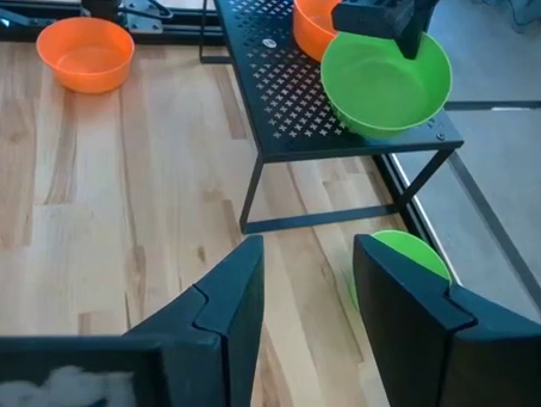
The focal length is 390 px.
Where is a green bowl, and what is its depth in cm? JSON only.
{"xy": [386, 90], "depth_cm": 39.3}
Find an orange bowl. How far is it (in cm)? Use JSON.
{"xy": [85, 47], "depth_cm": 56.1}
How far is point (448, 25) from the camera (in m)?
2.755
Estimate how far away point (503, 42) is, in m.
2.805
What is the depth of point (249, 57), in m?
0.413
